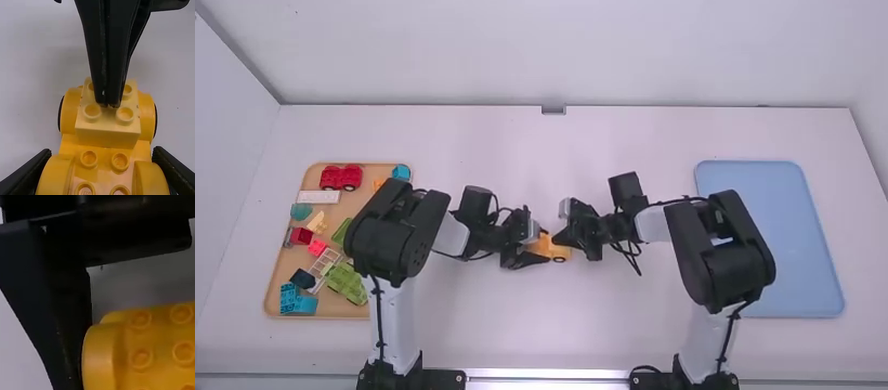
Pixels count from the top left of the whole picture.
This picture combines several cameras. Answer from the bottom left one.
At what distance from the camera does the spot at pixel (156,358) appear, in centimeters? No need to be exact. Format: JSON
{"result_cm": 12}
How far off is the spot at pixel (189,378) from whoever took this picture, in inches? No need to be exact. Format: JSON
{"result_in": 4}
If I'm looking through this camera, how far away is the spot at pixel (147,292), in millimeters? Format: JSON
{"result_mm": 168}
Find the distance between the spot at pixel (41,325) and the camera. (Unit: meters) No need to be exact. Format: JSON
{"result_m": 0.12}
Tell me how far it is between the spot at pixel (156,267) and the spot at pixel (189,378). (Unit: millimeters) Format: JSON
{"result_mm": 74}
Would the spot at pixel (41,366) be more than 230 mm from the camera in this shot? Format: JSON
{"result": false}
